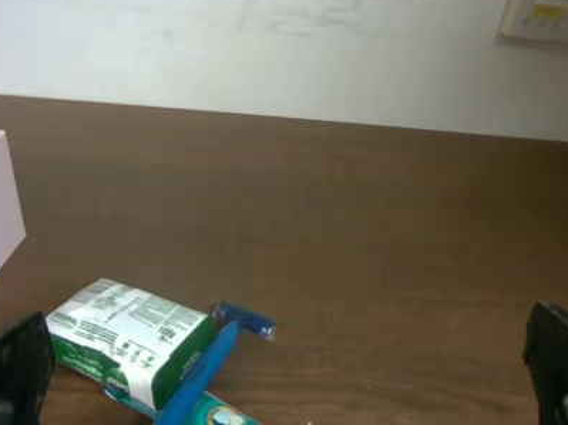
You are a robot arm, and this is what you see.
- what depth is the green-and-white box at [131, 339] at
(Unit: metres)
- Approximately 0.248 metres.
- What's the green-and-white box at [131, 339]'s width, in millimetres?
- Approximately 53 millimetres.
